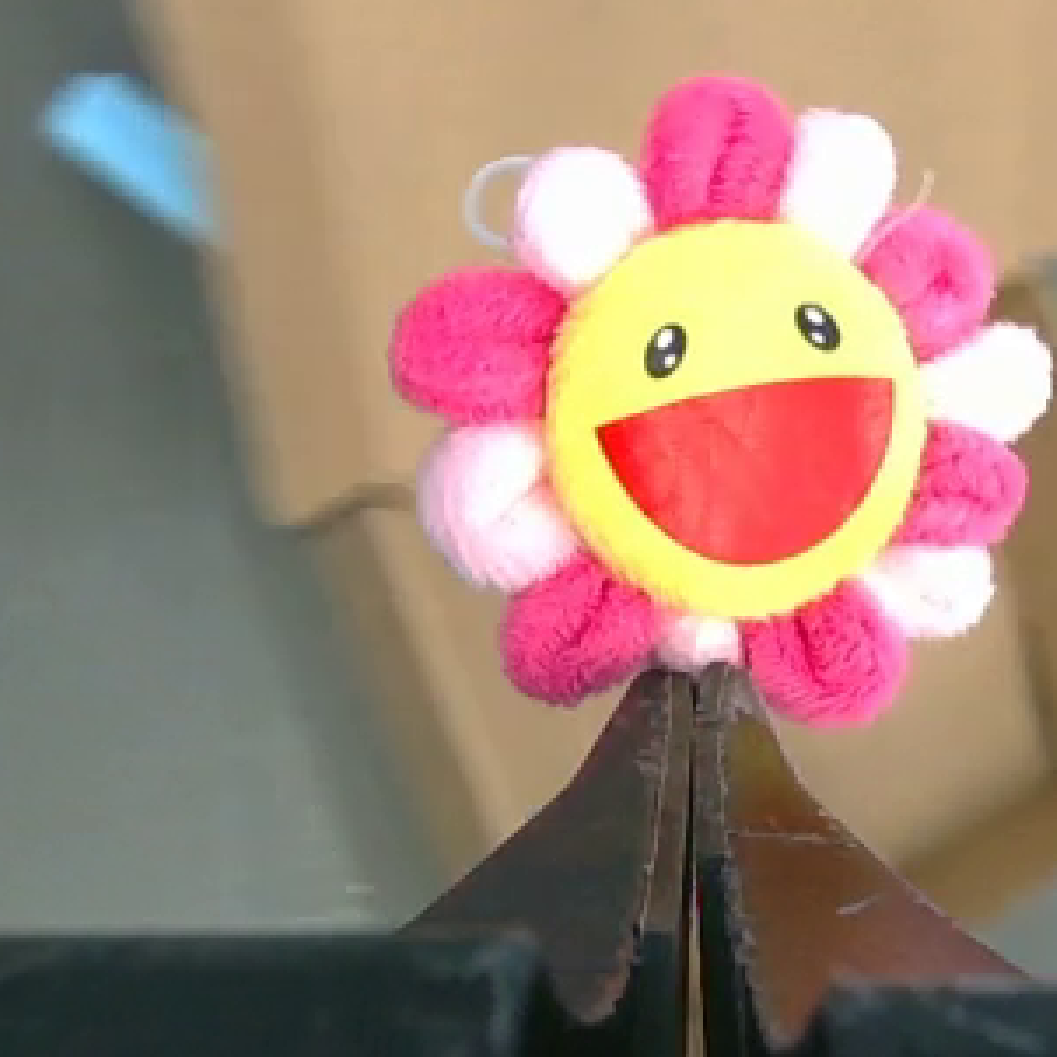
is the plush flower at column 733, row 404 thinner than 1 inch across
no
Estimate how far from the lens the plush flower at column 733, row 404 is. (Unit: inches)
5 inches
